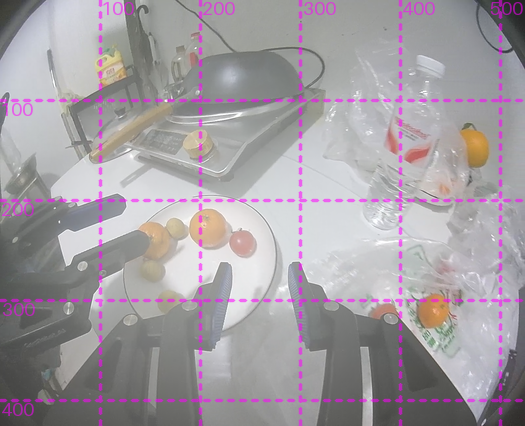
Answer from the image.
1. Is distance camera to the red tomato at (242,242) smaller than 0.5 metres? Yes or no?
Yes
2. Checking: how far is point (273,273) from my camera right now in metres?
Point (273,273) lies at roughly 0.182 metres from the camera.
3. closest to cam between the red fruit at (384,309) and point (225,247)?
Out of the red fruit at (384,309) and point (225,247), closest to the camera is the red fruit at (384,309).
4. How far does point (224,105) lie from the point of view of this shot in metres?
The camera is separated from point (224,105) by 0.333 metres.
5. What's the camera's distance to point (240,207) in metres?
Point (240,207) lies at roughly 0.246 metres from the camera.
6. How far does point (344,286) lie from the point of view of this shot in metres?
The distance between the lens and point (344,286) is 0.181 metres.
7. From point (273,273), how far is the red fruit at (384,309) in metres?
The distance from point (273,273) to the red fruit at (384,309) is 0.119 metres.
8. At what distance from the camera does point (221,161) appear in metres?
Point (221,161) has a depth from the camera of 0.250 metres.
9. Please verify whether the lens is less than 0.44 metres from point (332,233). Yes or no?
Yes
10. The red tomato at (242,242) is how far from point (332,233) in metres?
The estimated distance from the red tomato at (242,242) to point (332,233) is 0.118 metres.
